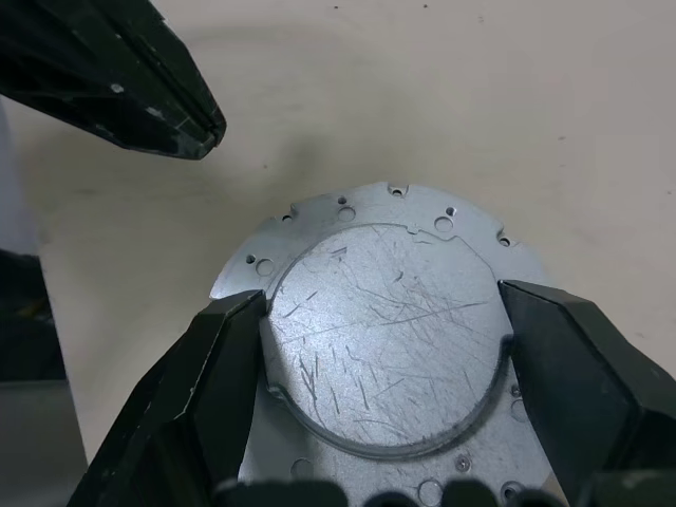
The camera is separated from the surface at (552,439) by 75 millimeters.
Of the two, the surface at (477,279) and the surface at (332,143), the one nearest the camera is the surface at (477,279).
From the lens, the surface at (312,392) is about 89 millimeters away.
